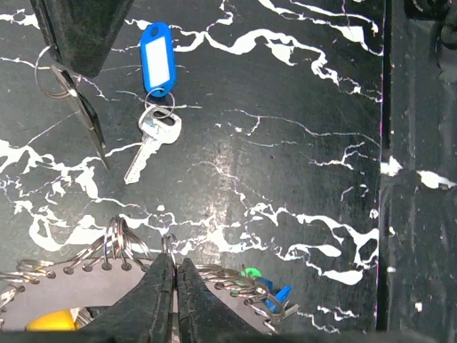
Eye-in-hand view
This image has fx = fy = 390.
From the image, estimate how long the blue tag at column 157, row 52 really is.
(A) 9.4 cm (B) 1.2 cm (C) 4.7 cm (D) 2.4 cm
C
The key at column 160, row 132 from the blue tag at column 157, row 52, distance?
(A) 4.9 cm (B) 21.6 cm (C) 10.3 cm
A
